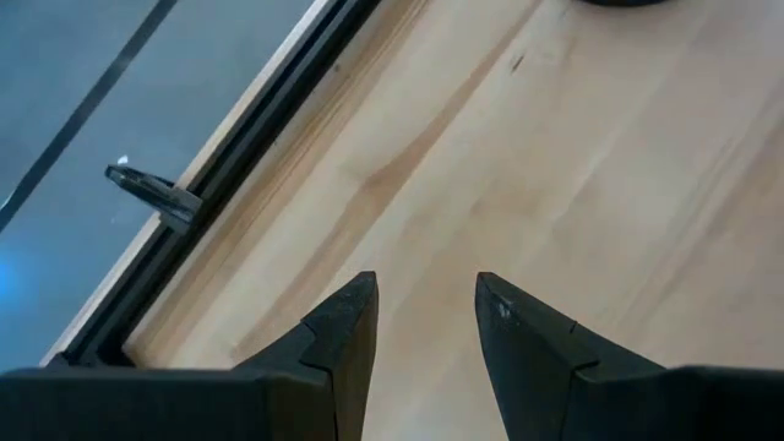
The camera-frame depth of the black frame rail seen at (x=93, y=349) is 259 millimeters.
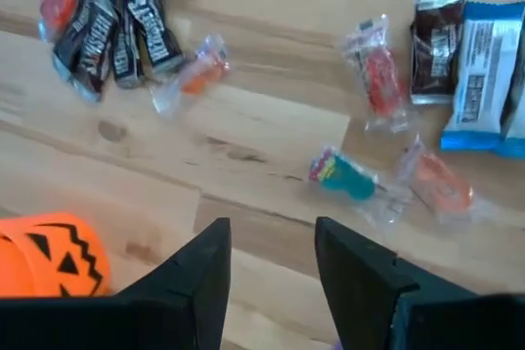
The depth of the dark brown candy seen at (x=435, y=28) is 205 millimeters.
